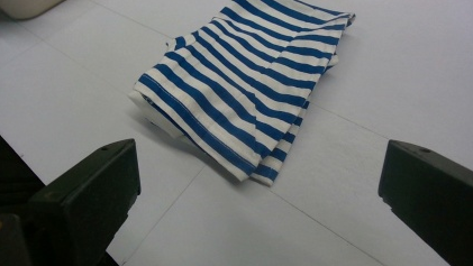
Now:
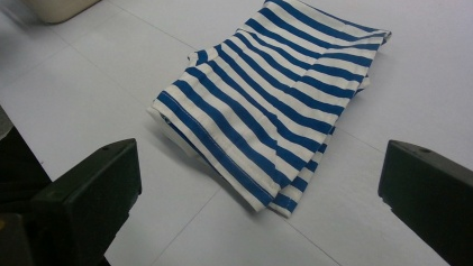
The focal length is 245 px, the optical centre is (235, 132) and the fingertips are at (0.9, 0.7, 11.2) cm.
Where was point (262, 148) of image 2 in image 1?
[242, 124]
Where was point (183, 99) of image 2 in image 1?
[164, 81]
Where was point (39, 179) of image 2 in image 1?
[21, 172]
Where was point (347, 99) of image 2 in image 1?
[318, 74]
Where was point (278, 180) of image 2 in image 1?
[258, 150]
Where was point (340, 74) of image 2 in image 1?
[311, 53]
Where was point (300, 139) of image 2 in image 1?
[277, 114]
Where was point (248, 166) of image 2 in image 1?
[230, 140]
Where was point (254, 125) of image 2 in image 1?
[234, 103]
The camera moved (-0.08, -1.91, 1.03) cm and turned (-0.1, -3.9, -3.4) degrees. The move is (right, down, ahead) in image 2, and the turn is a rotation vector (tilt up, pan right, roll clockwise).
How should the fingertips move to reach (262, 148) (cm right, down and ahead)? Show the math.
In image 1: (242, 124)
Lens distortion: small
Corrected for the turn = (242, 124) rotated by (0.1, 3.9, 3.4) degrees = (259, 124)
Parallax in y = 124 − 148 = -24 px
Pixels from centre = 124 − 132 = -8 px
Depth = (focal length × move down − pixels from centre × move ahead) ÷ parallax = (245 × (-1.91) − (-8) × 1.03) ÷ (-24) = (-467.95 − (-8.24)) ÷ (-24) = -459.71 ÷ (-24) = 19.2 cm
Right of the camera = (x − centre x) × depth ÷ focal length = (262 − 235) × 19.2 ÷ 245 = 2.1 cm
Down from the camera = (y − centre y) × depth ÷ focal length = (148 − 132) × 19.2 ÷ 245 = 1.3 cm
From the fingertips = (right, down, depth) − fingertips = (2.1, 1.3, 19.2) − (0.9, 0.7, 11.2) = (1.2, 0.6, 8.0) cm
Between the fingers? no
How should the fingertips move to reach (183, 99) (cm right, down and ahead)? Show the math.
In image 1: (164, 81)
Lens distortion: small
Corrected for the turn = (164, 81) rotated by (0.1, 3.9, 3.4) degrees = (185, 78)
Parallax in y = 78 − 99 = -21 px
Pixels from centre = 78 − 132 = -54 px
Depth = (focal length × move down − pixels from centre × move ahead) ÷ parallax = (245 × (-1.91) − (-54) × 1.03) ÷ (-21) = (-467.95 − (-55.62)) ÷ (-21) = -412.33 ÷ (-21) = 19.6 cm
Right of the camera = (x − centre x) × depth ÷ focal length = (183 − 235) × 19.6 ÷ 245 = -4.2 cm
Down from the camera = (y − centre y) × depth ÷ focal length = (99 − 132) × 19.6 ÷ 245 = -2.6 cm
From the fingertips = (right, down, depth) − fingertips = (-4.2, -2.6, 19.6) − (0.9, 0.7, 11.2) = (-5.1, -3.3, 8.4) cm
Between the fingers? no
